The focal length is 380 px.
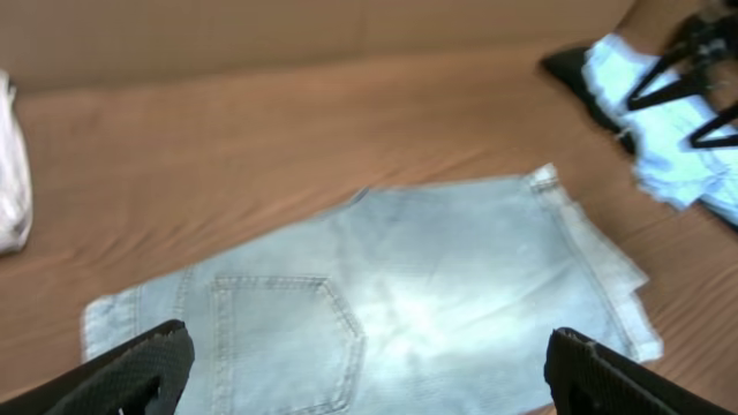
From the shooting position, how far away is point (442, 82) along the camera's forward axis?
645 millimetres

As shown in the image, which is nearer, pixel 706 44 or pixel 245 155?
pixel 706 44

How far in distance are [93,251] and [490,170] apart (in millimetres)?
486

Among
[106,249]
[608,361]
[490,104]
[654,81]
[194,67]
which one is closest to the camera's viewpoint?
[608,361]

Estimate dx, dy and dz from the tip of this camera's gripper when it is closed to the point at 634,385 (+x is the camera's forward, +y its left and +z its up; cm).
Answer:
(-3.0, -4.7, 0.3)

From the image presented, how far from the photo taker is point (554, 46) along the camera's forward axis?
79.9cm

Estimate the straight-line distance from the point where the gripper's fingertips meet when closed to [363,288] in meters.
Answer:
0.28

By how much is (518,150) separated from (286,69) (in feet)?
1.26

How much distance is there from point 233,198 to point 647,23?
99.0cm

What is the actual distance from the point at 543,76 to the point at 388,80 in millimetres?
317

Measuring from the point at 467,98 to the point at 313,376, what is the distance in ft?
1.64

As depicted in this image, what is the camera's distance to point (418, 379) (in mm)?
342

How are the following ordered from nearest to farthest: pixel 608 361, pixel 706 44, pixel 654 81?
pixel 608 361 → pixel 706 44 → pixel 654 81

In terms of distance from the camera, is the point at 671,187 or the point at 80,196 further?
the point at 671,187

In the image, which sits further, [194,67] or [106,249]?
[194,67]

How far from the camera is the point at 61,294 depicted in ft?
1.12

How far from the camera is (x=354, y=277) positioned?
373 mm

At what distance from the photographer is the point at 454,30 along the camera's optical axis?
697 mm

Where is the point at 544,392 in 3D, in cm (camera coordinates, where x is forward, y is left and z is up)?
(35.3, -16.6, -17.5)

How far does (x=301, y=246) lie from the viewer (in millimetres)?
374

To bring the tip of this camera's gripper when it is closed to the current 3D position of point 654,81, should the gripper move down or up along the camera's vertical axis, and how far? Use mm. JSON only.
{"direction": "up", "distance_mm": 148}

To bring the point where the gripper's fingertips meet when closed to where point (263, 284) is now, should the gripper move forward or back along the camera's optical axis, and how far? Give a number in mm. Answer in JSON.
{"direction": "forward", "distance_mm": 246}

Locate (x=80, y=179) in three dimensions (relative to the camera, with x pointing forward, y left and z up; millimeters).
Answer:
(416, 326, 33)

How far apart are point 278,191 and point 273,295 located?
15.0cm

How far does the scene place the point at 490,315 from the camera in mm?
392

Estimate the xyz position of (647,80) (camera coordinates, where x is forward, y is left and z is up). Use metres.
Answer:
(0.333, -0.249, 0.116)

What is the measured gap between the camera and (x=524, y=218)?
1.591ft
